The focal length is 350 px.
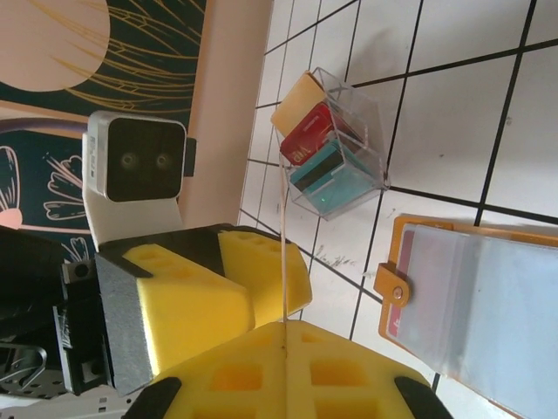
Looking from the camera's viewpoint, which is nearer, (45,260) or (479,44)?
(45,260)

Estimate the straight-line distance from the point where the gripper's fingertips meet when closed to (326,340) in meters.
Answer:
0.019

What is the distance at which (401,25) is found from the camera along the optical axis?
314 mm

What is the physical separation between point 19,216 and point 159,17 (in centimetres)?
44.7

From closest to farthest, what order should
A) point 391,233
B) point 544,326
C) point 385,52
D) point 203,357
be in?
point 203,357 → point 544,326 → point 391,233 → point 385,52

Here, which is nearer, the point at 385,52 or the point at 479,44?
the point at 479,44

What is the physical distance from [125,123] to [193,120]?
56.6cm

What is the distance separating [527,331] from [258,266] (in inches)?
5.98

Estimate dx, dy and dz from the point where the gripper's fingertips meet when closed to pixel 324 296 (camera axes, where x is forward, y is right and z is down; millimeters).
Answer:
(296, 50, 59)

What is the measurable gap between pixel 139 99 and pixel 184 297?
64.3 centimetres

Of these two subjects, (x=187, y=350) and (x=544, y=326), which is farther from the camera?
(x=544, y=326)

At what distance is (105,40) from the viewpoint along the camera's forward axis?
2.037ft

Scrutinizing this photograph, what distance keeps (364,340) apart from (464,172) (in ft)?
0.573

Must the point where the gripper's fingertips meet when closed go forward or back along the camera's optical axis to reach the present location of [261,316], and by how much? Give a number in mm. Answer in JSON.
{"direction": "forward", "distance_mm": 69}

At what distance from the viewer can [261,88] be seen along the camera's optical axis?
0.650 meters

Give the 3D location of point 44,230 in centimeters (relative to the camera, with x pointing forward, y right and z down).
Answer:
(63.5, -43.5, 3.3)

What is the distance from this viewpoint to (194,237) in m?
0.190

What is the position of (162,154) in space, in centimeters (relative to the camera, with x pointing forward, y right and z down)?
(17.9, -6.1, -3.1)

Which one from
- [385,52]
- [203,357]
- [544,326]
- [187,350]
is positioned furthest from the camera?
[385,52]

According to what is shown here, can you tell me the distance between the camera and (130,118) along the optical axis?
0.163 m

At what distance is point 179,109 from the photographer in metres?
0.687

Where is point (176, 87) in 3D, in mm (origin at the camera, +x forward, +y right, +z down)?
(678, -202, -248)

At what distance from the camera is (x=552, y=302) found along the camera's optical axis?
0.578 ft

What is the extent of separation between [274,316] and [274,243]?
0.117 ft

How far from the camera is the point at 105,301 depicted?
138 millimetres

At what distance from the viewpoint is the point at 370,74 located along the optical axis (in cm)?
35.0

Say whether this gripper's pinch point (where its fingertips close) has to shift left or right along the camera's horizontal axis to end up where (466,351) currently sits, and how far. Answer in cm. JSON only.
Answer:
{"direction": "right", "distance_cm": 11.6}
